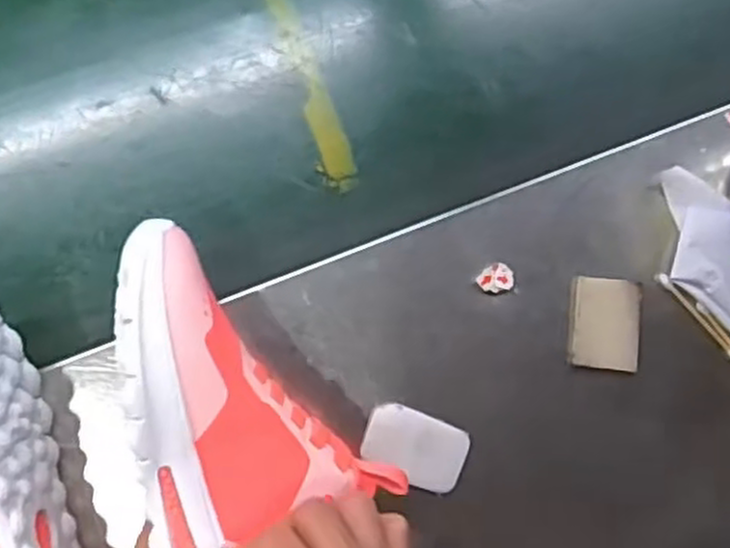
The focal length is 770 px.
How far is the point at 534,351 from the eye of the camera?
0.463 meters

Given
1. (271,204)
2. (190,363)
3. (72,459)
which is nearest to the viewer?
(190,363)

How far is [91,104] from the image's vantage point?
0.463m

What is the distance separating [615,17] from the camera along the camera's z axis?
0.515 meters

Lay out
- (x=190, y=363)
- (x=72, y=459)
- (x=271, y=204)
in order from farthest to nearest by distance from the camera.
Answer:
(x=271, y=204) > (x=72, y=459) > (x=190, y=363)

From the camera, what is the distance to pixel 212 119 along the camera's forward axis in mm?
474

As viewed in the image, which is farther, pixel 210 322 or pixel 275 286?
pixel 275 286

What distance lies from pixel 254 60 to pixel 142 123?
0.261ft

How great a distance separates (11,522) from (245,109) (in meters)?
0.266

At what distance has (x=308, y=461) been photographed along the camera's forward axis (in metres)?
0.373

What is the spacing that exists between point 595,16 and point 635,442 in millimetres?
279

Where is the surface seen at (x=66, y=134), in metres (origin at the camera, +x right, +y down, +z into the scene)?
(-0.179, -0.084, 0.460)

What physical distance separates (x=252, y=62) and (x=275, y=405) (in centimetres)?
22.6

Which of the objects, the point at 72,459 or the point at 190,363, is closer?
the point at 190,363

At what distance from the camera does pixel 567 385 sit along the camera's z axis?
46.3cm

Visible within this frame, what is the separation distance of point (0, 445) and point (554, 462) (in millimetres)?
304

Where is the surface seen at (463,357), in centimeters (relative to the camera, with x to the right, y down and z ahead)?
(5.9, 5.0, 45.7)

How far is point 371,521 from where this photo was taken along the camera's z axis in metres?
0.349

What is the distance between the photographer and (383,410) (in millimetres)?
443

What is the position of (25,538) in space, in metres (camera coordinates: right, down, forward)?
(-0.155, 0.121, 0.350)

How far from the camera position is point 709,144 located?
487 millimetres

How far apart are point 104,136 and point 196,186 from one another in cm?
6.2

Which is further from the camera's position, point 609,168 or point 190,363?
point 609,168
